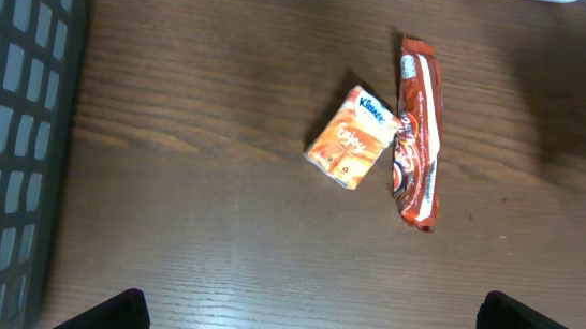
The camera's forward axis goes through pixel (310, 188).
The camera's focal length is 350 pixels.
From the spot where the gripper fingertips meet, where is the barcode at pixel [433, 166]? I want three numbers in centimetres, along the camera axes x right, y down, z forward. (10.7, -5.3, 20.8)
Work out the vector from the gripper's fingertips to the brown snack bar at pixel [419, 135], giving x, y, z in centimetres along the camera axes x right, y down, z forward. (9.5, -8.0, 20.8)
